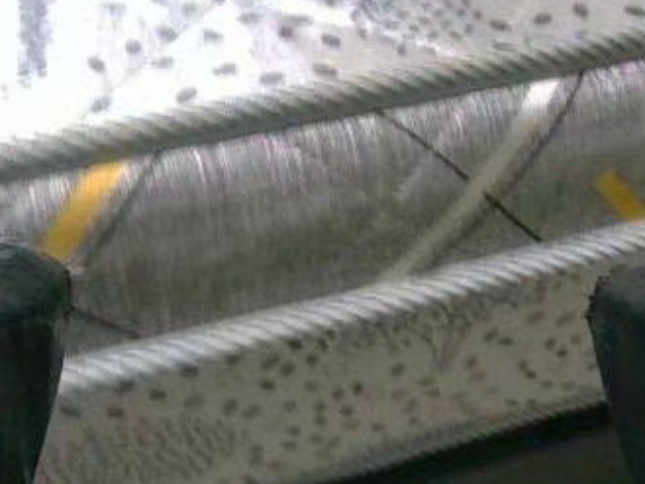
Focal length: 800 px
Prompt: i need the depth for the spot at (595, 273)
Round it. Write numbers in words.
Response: thirty-two centimetres

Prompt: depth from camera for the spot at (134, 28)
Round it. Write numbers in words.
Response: twenty-eight centimetres

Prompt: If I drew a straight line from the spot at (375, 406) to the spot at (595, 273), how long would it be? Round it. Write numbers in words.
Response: ten centimetres

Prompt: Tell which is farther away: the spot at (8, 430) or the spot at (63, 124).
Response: the spot at (63, 124)

